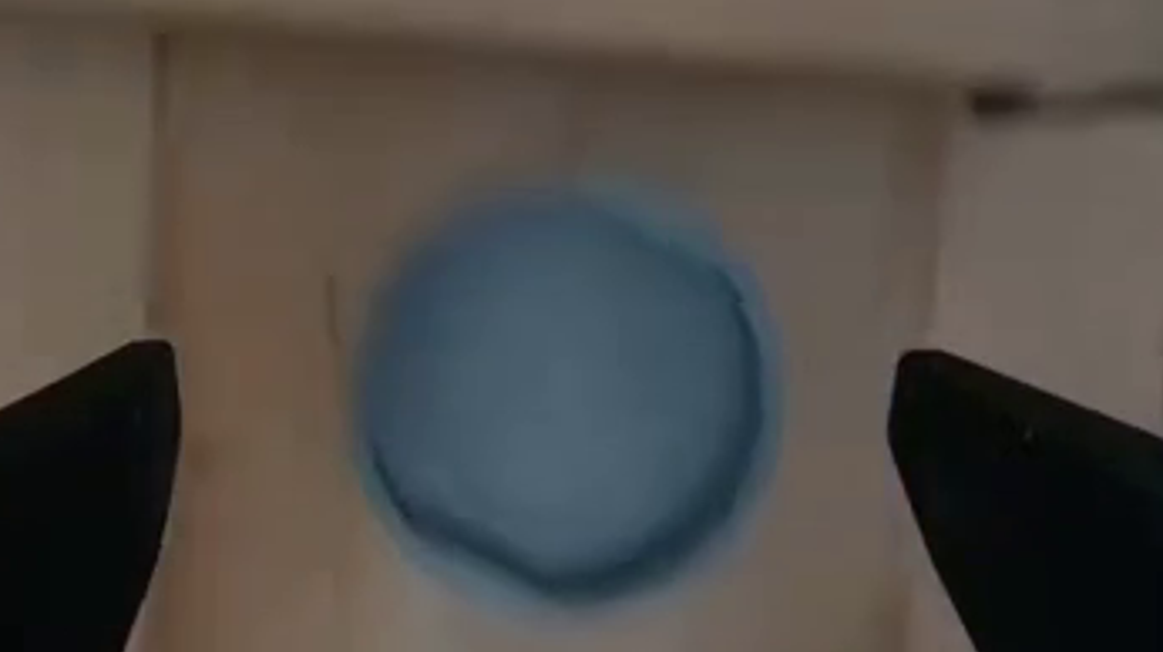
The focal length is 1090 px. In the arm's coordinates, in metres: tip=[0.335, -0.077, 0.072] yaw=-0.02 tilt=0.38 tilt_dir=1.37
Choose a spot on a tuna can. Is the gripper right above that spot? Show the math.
Tuna can: pixel (563, 394)
Going straight down, the gripper lands at: (502, 352)
Gap right in the image ≈ 0.010 m
Gap up in the image ≈ -0.007 m
Image right, in the arm's axes = (cos(yaw), sin(yaw)) = (cos(-0.02), sin(-0.02)) = (1.000, -0.020)
Image up, in the arm's axes = (-sin(yaw), cos(yaw)) = (0.020, 1.000)
Move = gap right × image right + gap up × image up = 0.010 × (1.000, -0.020) + (-0.007) × (0.020, 1.000) = (0.010, -0.007) m
Goal = tip + move = (0.335, -0.077) + (0.010, -0.007) = (0.345, -0.084) m
Distance to move = √(0.010² + (-0.007)²) = 0.012 m
Lined up (within 0.02 m)? 0.012 < 0.02, so yes
